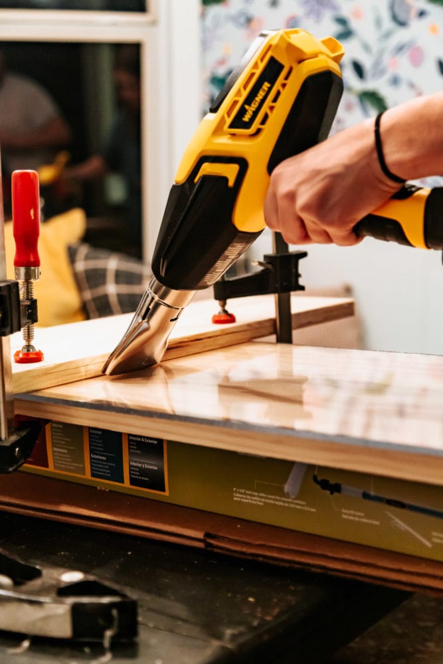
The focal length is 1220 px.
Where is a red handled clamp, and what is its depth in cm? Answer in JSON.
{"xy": [26, 255], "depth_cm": 128.7}
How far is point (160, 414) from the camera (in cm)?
118.1
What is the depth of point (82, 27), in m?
3.095
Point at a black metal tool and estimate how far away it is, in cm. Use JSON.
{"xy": [269, 283], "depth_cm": 153.3}
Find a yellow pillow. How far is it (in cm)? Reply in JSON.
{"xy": [54, 267], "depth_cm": 285.7}
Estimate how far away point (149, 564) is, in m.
1.175
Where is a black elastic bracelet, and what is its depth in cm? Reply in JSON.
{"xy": [381, 153], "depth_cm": 116.7}
